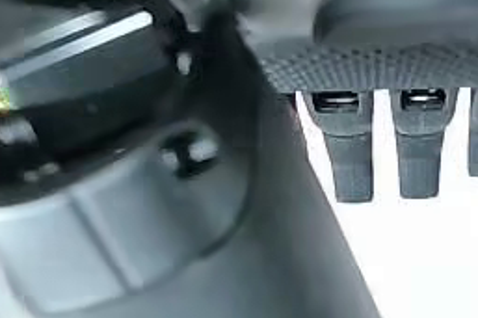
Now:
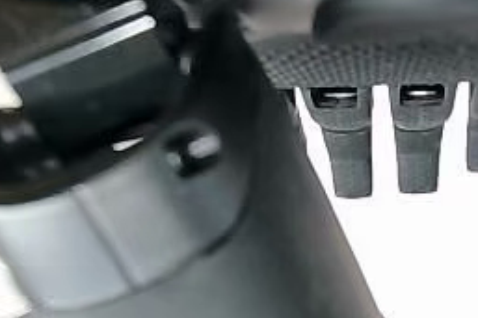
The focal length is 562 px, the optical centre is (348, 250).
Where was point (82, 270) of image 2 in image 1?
on the gripper
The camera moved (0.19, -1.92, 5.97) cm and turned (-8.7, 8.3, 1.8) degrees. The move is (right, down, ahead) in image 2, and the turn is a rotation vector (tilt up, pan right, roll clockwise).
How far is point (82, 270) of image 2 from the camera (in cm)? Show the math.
Same point in image 1: it moves with the camera, so can't triangulate
Estimated depth: about 5.1 cm
